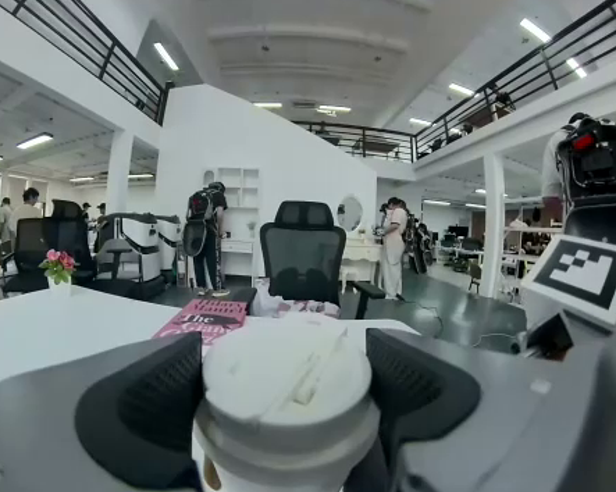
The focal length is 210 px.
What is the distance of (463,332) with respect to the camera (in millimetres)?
2055

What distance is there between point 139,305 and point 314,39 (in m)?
7.105

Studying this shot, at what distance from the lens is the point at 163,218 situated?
2.734 metres

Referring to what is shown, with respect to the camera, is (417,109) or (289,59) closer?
(289,59)

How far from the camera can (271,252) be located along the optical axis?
1.215 metres

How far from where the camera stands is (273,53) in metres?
4.822

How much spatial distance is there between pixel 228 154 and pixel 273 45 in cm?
446.2

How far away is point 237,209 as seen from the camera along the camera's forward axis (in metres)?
3.222

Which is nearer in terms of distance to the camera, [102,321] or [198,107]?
[102,321]

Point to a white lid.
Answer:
(282, 431)

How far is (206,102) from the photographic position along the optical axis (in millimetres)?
3101

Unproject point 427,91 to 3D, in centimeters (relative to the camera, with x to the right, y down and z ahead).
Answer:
(371.1, -457.4, 497.7)

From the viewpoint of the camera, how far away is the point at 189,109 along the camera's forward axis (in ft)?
10.082

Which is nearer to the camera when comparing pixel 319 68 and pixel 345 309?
pixel 345 309

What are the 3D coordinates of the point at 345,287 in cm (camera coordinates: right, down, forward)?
(62.7, 68.4, 346.0)

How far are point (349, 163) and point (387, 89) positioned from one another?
16.946 ft

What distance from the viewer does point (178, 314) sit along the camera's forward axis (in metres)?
0.447

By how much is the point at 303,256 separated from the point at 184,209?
9.397 ft
